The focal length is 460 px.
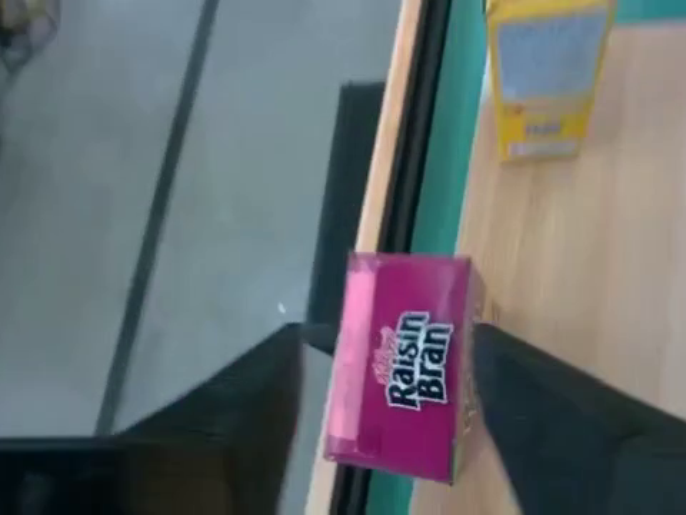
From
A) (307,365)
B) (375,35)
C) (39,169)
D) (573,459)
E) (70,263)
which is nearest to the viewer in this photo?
(573,459)

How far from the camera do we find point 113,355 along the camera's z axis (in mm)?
1495

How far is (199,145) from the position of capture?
1568 mm

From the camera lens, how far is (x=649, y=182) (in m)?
0.240

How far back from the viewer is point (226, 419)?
0.062m

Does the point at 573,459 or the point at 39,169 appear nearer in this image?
the point at 573,459

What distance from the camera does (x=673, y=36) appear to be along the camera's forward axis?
250mm

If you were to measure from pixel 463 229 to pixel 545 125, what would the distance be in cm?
7.2

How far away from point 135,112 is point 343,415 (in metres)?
1.860

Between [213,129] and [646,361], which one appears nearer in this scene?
[646,361]

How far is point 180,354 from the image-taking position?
138.9 cm

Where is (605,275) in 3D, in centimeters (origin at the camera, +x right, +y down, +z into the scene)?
(13.6, 0.9, 23.8)

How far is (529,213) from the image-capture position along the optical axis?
0.259m

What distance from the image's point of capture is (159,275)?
1.498 metres

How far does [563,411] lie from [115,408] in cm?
162.6

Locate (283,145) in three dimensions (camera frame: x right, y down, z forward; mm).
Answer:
(-182, -344, 1424)

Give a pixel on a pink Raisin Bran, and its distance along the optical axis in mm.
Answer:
[403, 358], 146 mm

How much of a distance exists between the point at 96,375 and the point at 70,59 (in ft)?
4.458
